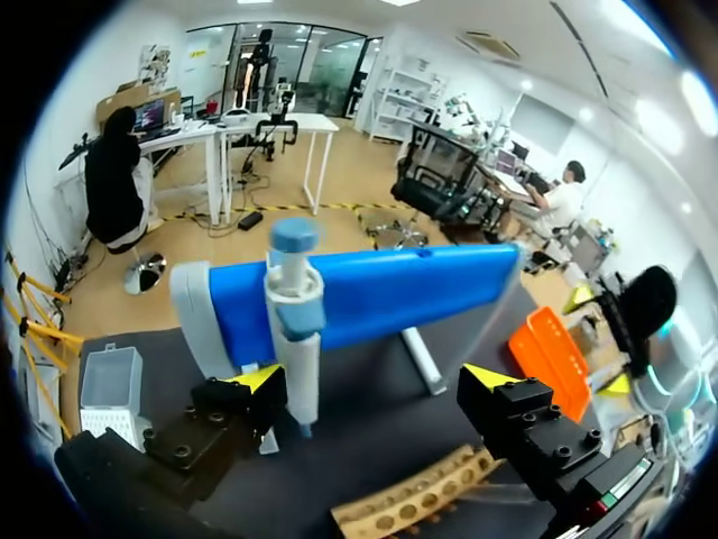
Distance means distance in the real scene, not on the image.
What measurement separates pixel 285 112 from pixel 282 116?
212mm

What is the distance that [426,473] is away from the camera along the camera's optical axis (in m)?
0.264

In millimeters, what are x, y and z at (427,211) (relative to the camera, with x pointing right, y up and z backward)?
(365, 438, -1443)

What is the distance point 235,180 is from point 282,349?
8.112ft

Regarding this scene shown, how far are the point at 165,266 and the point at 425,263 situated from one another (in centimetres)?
171.9

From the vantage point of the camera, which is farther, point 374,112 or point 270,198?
point 374,112

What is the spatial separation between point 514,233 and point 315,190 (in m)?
2.274

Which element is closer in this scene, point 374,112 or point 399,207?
point 399,207

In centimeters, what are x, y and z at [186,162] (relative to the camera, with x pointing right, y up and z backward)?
(-226.8, 146.2, -200.9)

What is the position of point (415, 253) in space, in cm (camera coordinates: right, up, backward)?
(3.0, 1.8, -15.5)

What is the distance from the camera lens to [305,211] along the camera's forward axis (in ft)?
6.141

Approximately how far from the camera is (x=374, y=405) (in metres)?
0.330

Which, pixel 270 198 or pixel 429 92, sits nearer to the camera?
pixel 270 198

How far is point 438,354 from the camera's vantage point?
16.60 inches

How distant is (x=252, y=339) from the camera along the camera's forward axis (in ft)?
0.403

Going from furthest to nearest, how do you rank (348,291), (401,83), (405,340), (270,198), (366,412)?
(401,83)
(270,198)
(405,340)
(366,412)
(348,291)

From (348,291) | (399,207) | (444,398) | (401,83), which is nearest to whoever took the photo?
(348,291)

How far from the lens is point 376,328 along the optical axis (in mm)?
167

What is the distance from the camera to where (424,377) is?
14.93 inches

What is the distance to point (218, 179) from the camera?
4.604 ft

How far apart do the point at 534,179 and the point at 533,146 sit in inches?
75.44

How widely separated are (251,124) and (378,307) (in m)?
1.547

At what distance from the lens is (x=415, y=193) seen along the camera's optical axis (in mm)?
1434
